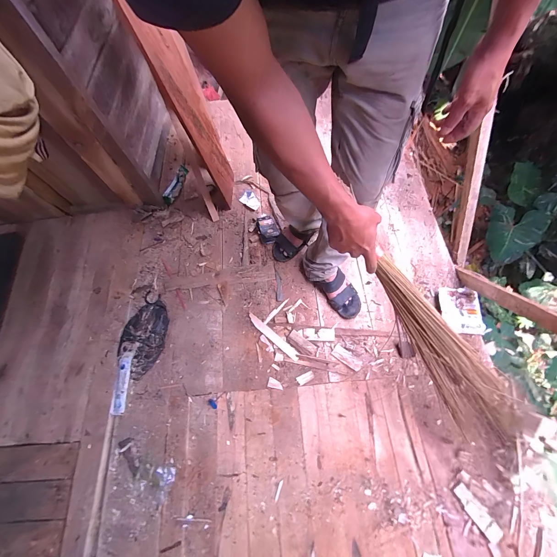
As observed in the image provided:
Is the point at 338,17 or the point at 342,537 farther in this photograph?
the point at 342,537

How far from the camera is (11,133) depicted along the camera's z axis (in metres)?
0.465

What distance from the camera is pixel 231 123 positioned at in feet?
4.504

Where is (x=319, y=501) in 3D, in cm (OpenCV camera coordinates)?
(11.8, 63.7, 75.7)

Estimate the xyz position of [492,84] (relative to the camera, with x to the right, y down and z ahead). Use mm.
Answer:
(315, -286, 391)

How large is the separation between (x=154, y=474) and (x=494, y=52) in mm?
1191

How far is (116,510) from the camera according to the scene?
30.38 inches

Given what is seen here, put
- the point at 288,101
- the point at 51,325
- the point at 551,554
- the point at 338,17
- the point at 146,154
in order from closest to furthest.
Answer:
the point at 288,101 < the point at 338,17 < the point at 551,554 < the point at 51,325 < the point at 146,154

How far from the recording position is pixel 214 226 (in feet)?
3.721

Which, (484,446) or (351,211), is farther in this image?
(484,446)

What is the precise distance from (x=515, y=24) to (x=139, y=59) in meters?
1.336

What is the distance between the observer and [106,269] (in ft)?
3.581

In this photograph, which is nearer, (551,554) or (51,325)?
(551,554)

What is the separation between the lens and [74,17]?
0.772 meters

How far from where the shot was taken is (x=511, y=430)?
0.724 m

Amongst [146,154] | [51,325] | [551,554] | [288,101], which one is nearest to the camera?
[288,101]

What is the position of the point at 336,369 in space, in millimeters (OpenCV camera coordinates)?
(194, 304, 883)

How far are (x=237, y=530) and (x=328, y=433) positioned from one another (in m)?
0.359

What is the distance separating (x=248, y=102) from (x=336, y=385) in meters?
0.815

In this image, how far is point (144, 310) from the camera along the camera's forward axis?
98.9 centimetres

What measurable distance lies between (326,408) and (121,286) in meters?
0.879

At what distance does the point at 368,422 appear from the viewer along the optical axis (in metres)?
0.823

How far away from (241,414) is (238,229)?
70.1cm
